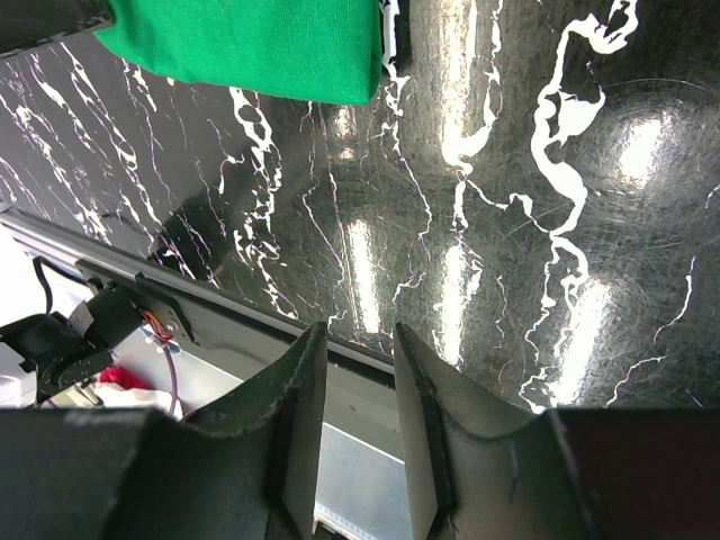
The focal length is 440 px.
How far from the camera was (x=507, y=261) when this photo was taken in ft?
0.737

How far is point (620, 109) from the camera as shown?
0.157m

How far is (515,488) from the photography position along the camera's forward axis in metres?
0.043

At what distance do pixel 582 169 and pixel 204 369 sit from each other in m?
0.553

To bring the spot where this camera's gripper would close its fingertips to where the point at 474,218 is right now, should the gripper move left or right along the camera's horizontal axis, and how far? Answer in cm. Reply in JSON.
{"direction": "right", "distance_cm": 5.6}

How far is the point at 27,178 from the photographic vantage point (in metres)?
0.501

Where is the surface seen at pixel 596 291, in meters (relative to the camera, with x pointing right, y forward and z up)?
(0.111, 0.209, -0.008)

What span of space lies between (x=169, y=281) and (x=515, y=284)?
384mm

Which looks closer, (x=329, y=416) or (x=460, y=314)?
(x=460, y=314)

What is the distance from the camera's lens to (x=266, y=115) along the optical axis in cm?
24.8

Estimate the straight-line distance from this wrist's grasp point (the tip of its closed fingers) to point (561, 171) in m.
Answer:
0.109

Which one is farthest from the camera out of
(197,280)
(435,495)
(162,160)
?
(197,280)

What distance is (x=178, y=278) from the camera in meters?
0.458

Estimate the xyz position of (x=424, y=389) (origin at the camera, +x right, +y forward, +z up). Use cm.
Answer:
(1.2, 8.9, -2.3)

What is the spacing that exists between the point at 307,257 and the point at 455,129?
153 mm

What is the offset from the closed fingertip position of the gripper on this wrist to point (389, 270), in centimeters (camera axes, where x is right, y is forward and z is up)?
(1.8, 12.7, 2.2)

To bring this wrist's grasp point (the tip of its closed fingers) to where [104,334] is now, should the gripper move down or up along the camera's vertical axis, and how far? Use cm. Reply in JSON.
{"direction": "down", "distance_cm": 5.0}

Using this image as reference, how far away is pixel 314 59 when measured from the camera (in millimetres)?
177

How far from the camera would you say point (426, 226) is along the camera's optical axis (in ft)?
0.782

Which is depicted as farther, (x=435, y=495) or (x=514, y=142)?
(x=514, y=142)

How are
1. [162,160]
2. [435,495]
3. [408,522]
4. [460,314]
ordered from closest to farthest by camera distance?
[435,495] < [460,314] < [162,160] < [408,522]

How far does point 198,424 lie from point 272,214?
24.8 cm

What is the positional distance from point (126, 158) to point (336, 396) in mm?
281

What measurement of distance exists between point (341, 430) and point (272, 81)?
37.7cm

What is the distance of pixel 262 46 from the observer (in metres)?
0.180

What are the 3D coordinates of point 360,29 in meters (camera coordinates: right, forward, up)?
(-0.002, 0.167, 0.093)

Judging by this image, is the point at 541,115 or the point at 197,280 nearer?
the point at 541,115
